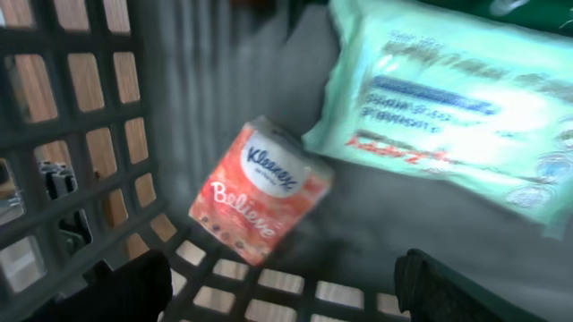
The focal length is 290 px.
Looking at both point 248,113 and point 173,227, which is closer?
point 248,113

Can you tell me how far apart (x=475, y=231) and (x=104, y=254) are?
0.21 meters

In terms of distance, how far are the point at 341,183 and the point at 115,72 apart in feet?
0.45

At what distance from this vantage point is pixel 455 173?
0.472 ft

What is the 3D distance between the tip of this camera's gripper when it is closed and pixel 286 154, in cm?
6.8

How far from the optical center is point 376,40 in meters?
0.13

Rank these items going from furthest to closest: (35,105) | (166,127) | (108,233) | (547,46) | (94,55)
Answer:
(35,105) > (166,127) > (108,233) > (94,55) > (547,46)

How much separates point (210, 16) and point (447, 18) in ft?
0.38

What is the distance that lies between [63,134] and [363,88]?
0.463ft

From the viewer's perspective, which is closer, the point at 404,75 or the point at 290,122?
the point at 404,75

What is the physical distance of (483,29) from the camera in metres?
0.12

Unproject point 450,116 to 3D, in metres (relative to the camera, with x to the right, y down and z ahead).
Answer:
(0.075, -0.021, 0.133)

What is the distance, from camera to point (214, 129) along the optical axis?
0.599ft

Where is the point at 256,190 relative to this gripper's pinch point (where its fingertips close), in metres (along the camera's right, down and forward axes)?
(-0.016, -0.018, 0.066)

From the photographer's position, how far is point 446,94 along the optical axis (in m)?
0.13

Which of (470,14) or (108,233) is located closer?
(470,14)

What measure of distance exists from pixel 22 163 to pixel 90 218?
0.04 m

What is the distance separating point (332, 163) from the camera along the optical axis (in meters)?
0.17

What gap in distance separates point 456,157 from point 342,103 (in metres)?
0.06

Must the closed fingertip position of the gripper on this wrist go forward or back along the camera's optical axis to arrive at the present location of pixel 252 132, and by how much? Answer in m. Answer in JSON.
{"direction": "forward", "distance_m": 0.060}

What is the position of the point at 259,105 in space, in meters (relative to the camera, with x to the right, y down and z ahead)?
(-0.017, -0.033, 0.170)

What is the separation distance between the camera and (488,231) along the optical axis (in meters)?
0.16

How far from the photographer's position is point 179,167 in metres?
0.20

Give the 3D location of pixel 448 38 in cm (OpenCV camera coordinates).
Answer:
(6.8, -5.3, 12.2)

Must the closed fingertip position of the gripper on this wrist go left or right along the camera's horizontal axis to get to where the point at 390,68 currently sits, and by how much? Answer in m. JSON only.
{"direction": "right", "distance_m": 0.048}

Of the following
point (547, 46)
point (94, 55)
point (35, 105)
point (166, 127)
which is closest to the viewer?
point (547, 46)

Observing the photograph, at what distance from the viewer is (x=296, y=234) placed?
0.624ft
